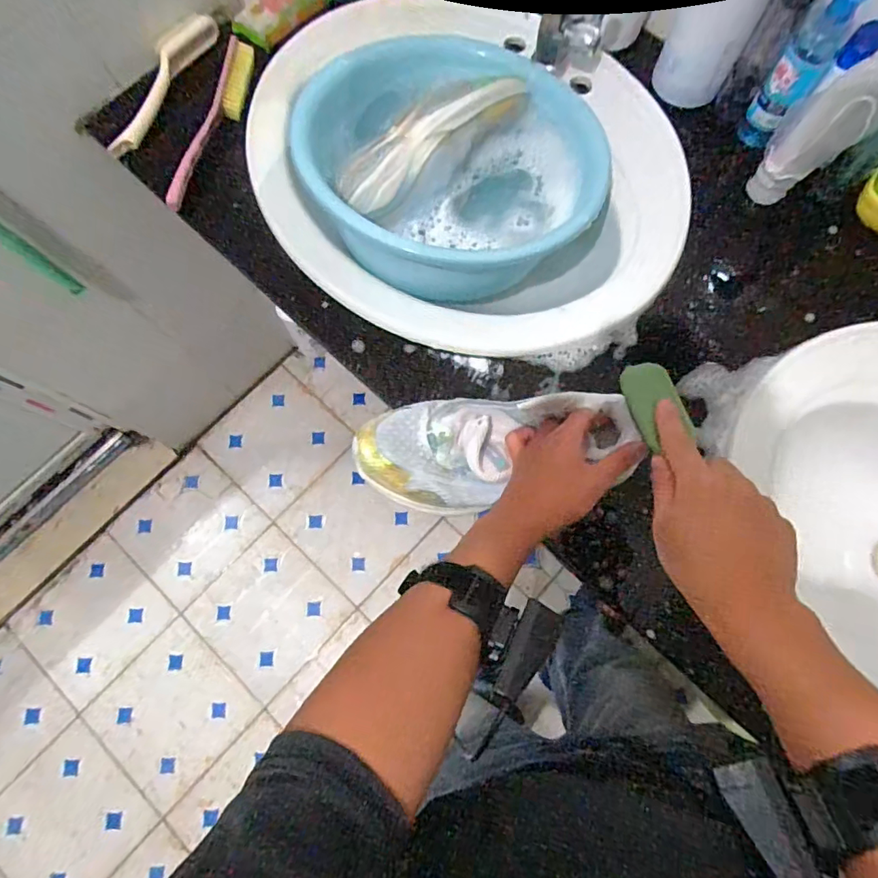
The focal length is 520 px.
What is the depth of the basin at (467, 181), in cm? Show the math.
Opposite edges: (290, 167), (611, 167)
Actual span across the view ≈ 35.4 cm
Span in pixels = 611 - 290 = 321 px
Distance = focal length × actual span / span in pixels = 520 × 35.4 / 321 = 57.3 cm
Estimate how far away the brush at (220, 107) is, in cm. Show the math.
Opposite edges: (247, 43), (178, 212)
Actual span across the view ≈ 21.4 cm
Span in pixels = √((247 - 178)² + (212 - 43)²) = 183 px
Distance = focal length × actual span / span in pixels = 520 × 21.4 / 183 = 60.8 cm
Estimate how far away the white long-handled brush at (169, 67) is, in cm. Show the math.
Opposite edges: (211, 15), (109, 153)
Actual span across the view ≈ 21.0 cm
Span in pixels = √((211 - 109)² + (153 - 15)²) = 172 px
Distance = focal length × actual span / span in pixels = 520 × 21.0 / 172 = 63.5 cm
